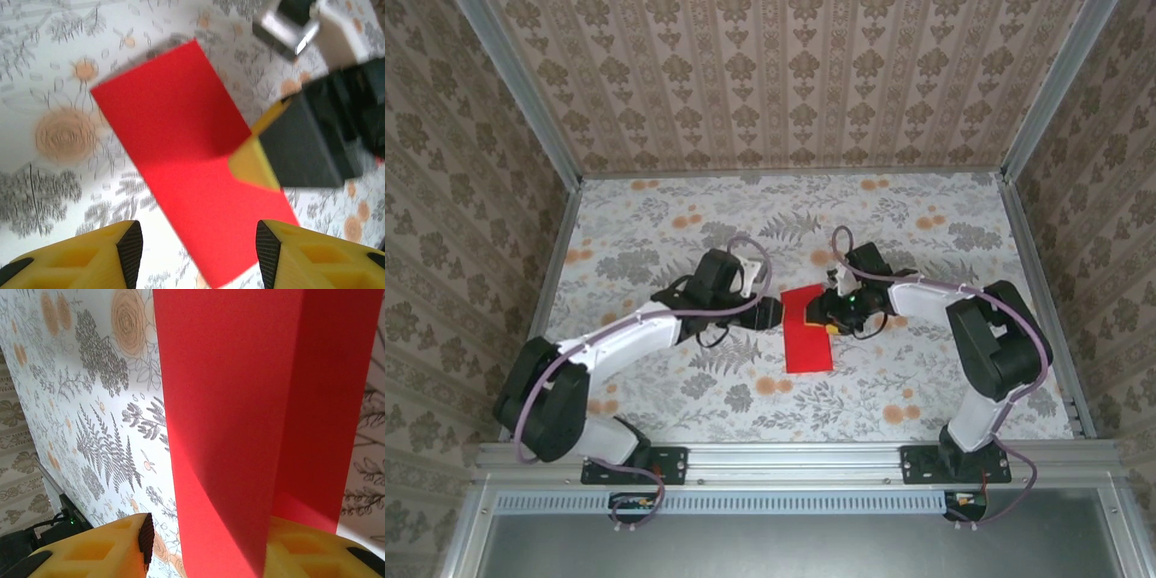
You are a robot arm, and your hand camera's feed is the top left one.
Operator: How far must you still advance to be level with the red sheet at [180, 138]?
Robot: 114 millimetres
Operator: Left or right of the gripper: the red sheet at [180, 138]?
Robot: Left
